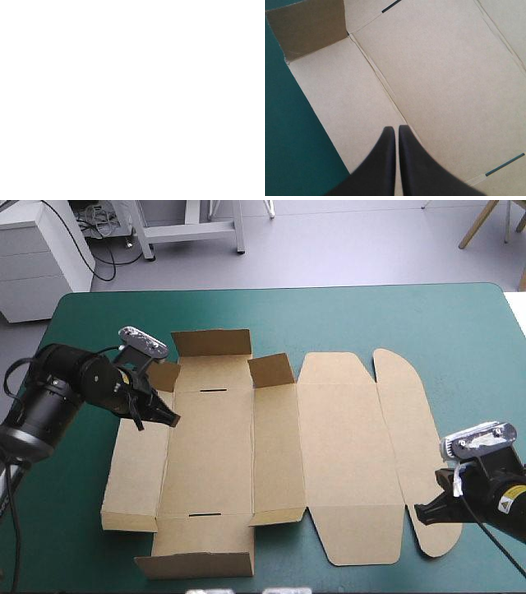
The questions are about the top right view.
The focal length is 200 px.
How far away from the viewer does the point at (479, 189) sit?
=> The estimated depth of the point at (479, 189) from the camera is 11.3 in.
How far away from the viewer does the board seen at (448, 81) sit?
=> The estimated depth of the board seen at (448, 81) from the camera is 11.5 in.
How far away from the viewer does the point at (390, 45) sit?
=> The estimated depth of the point at (390, 45) from the camera is 11.9 in.
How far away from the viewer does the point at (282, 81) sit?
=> The estimated depth of the point at (282, 81) from the camera is 12.8 in.
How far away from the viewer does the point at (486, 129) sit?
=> The estimated depth of the point at (486, 129) from the camera is 11.2 in.
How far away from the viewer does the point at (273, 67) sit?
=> The estimated depth of the point at (273, 67) from the camera is 12.9 in.
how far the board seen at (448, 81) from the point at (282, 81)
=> A straight line from the board seen at (448, 81) to the point at (282, 81) would be 10.2 in long.
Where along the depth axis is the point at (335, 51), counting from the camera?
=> Relative to the camera, the point at (335, 51) sits at a depth of 12.2 in.
